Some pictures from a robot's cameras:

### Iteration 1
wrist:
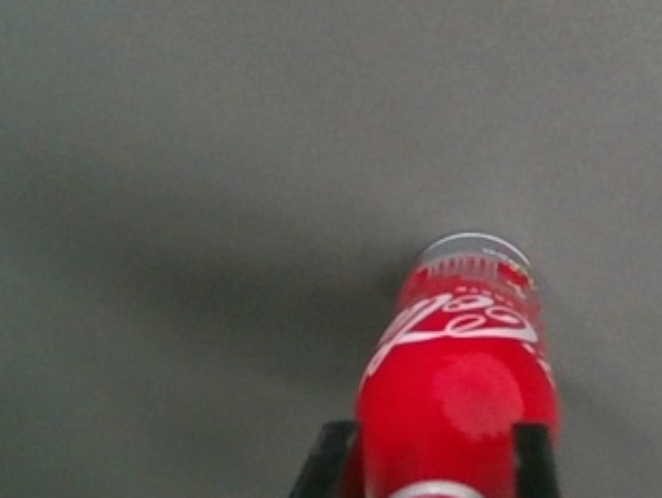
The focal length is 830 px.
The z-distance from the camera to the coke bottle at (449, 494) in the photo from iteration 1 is 0.135 metres.

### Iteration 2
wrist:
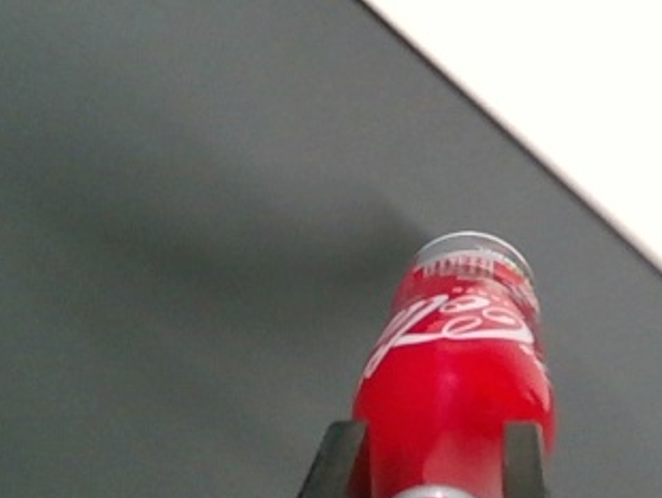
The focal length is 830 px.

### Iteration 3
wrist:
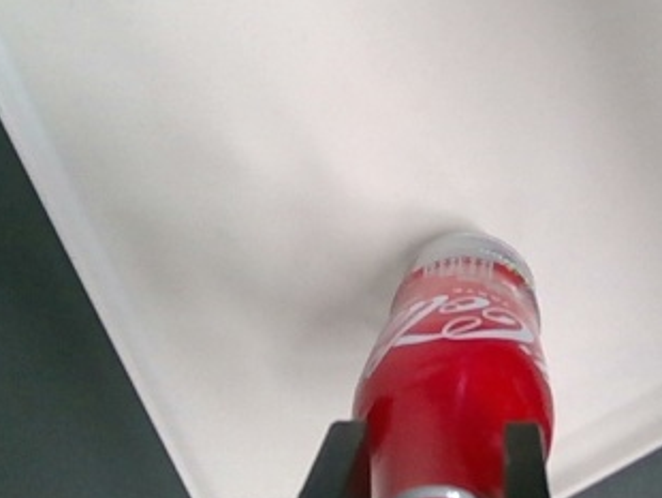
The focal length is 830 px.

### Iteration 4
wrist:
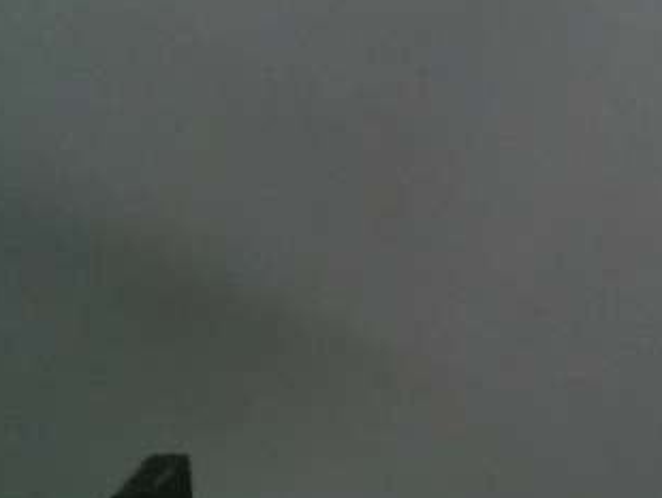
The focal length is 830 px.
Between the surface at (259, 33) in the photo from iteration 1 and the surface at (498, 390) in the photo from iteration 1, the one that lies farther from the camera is the surface at (259, 33) in the photo from iteration 1.
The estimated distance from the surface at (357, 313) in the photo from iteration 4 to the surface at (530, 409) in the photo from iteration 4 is 0.145 metres.
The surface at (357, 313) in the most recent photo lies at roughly 0.605 metres from the camera.
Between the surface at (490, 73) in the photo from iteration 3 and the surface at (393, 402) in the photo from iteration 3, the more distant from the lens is the surface at (490, 73) in the photo from iteration 3.
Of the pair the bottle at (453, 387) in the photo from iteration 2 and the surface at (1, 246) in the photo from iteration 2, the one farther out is the surface at (1, 246) in the photo from iteration 2.
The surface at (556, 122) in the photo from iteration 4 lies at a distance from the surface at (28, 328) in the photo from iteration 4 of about 0.411 metres.
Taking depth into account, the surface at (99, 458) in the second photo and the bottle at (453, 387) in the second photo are 0.312 metres apart.
